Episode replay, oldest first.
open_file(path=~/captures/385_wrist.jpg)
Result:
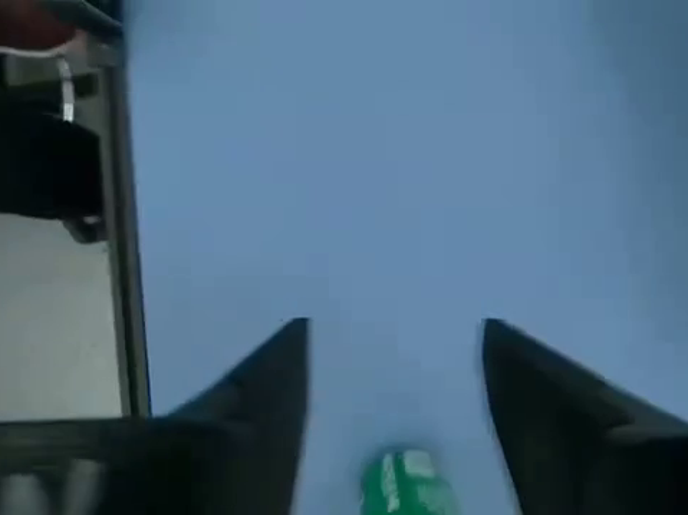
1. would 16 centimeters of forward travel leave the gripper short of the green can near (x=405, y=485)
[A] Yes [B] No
[B]
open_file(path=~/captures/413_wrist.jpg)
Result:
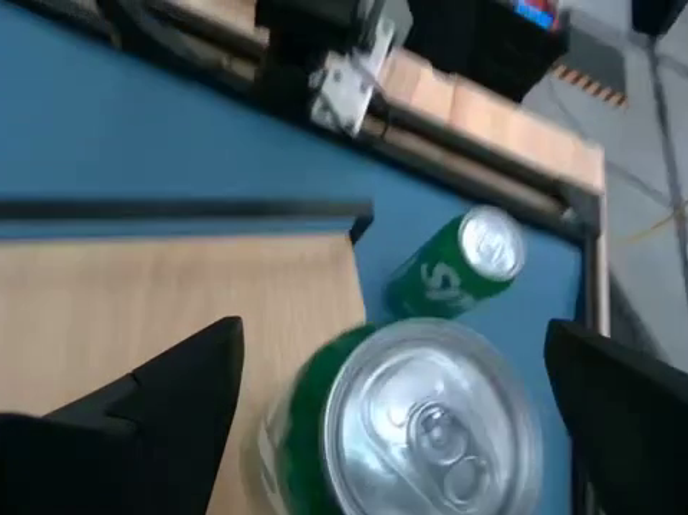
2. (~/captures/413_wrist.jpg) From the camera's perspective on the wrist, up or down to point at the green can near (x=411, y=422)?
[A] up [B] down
[B]
